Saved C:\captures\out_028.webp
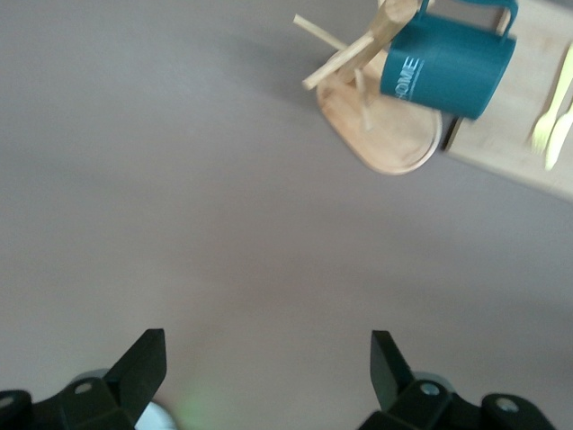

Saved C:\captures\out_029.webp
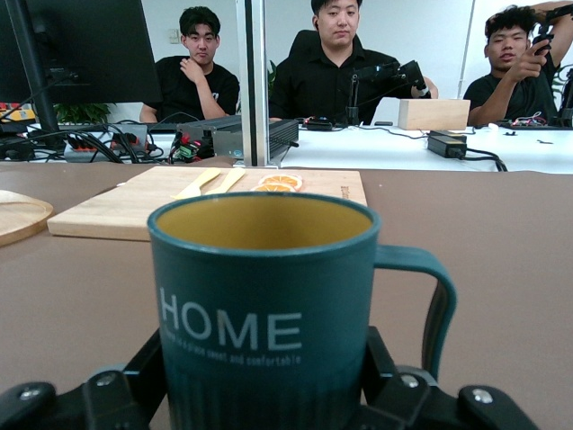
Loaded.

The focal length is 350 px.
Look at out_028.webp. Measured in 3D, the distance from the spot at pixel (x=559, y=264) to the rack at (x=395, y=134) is 370 mm.
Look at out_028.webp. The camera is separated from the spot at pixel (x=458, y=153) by 544 mm.
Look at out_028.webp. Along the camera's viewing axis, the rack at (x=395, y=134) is 547 mm out.
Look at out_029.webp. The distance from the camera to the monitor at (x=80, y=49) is 876 mm.
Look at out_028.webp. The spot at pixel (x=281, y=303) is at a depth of 619 mm.
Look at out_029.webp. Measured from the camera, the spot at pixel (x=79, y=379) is 184 mm away.
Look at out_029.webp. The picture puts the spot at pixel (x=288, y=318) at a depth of 93 mm.
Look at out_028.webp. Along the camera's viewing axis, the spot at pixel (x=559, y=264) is 593 mm out.
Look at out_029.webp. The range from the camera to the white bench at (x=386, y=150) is 814 mm.
